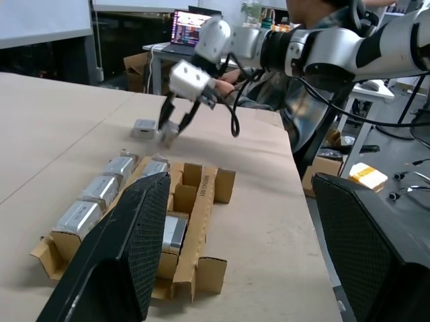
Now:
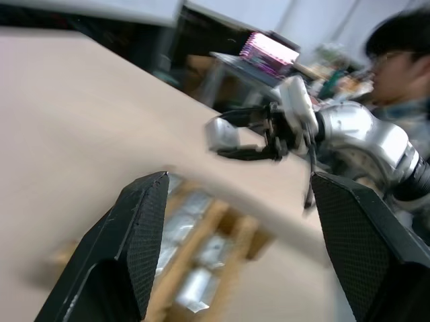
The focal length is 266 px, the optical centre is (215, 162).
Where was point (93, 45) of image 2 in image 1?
[17, 78]
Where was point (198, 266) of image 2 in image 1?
[165, 216]
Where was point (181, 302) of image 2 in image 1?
hidden
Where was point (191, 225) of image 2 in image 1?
hidden
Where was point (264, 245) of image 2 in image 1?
[228, 185]
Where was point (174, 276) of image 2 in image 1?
hidden
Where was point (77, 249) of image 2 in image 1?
on the gripper
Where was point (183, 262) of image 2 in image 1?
hidden
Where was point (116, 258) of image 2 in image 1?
on the gripper
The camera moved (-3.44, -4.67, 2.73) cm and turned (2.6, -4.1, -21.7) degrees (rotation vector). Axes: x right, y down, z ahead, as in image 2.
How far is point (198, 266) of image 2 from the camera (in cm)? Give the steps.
In image 1: (165, 216)
Lens distortion: small
Without the rotation = (165, 216) rotated by (-2.6, 4.1, 21.7) degrees = (165, 209)
Parallax in y = 209 - 266 = -57 px
Pixels from centre = 209 - 162 = 47 px
Depth = (focal length · move down - pixels from centre · move ahead) / parallax = (266 · (-4.67) - 47 · 2.73) / (-57) = (-1242.22 - 128.31) / (-57) = -1370.53 / (-57) = 24.0 cm
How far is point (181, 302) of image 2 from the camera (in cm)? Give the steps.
In image 1: hidden, so can't triangulate
Estimated depth ≈ 20.8 cm
